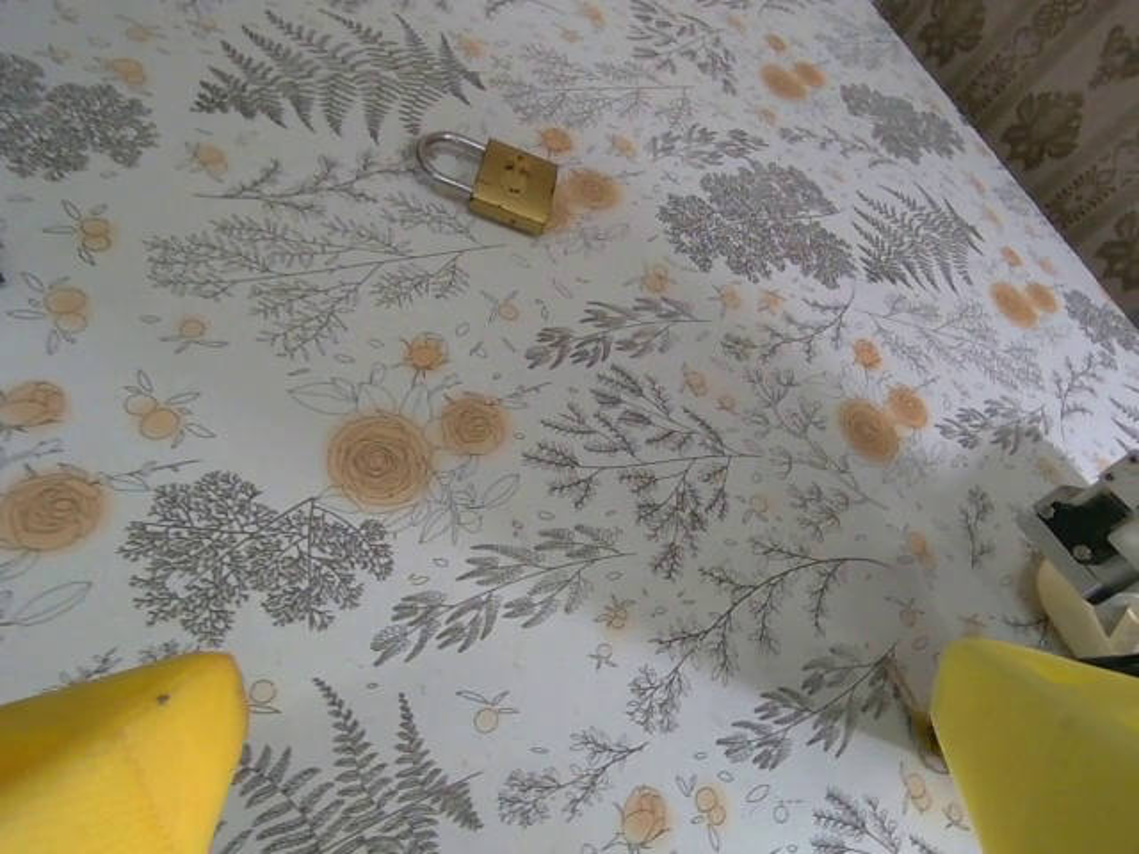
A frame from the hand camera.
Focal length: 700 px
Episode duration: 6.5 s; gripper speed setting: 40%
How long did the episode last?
6.5 s
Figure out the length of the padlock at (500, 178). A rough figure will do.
It comes to about 76 mm.
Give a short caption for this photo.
Padlock on a botanical-print surface between yellow gripper fingers
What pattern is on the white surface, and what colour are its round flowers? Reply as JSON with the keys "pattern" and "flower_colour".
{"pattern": "botanical", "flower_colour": "orange"}
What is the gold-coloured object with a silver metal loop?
A padlock
